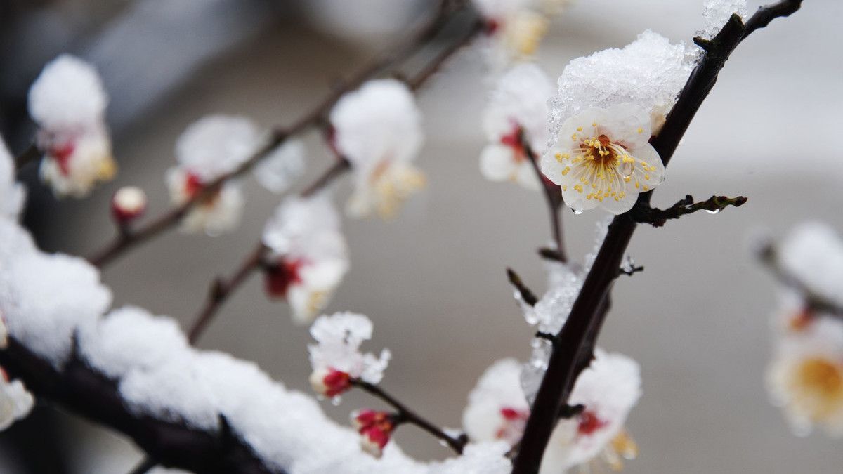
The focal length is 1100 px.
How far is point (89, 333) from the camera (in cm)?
24.3
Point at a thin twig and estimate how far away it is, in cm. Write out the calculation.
Position in the image: (412, 416)
Edge pixels: (354, 378), (464, 447)
Size in the image = √((464 - 354)² + (447 - 378)²) = 130 px
True size ≈ 2.6 cm
Depth = focal length · true size / size in the image = 1100 · 2.6 / 130 = 22.0 cm
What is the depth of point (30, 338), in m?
0.231
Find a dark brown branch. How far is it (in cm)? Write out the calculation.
Position in the image: (549, 199)
Edge pixels: (522, 130), (565, 260)
Size in the image = √((565 - 522)² + (260 - 130)²) = 137 px
True size ≈ 3.0 cm
Depth = focal length · true size / size in the image = 1100 · 3.0 / 137 = 24.1 cm
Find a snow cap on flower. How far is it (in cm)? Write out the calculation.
Position in the image: (624, 79)
Edge pixels: (551, 101), (695, 61)
Size in the image = √((695 - 551)² + (101 - 61)²) = 149 px
True size ≈ 2.6 cm
Depth = focal length · true size / size in the image = 1100 · 2.6 / 149 = 19.2 cm
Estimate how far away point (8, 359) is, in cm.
22.3
